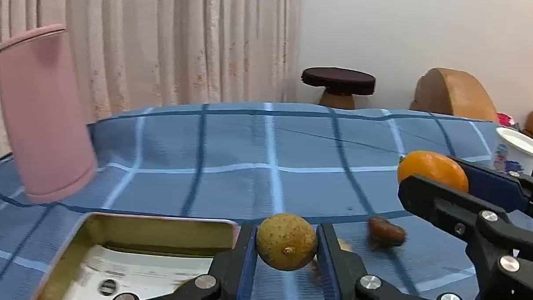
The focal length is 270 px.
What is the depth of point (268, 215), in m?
0.29
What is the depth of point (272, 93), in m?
2.27
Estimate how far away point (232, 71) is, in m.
1.70
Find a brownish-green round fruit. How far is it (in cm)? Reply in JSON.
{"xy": [287, 241], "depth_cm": 10.3}
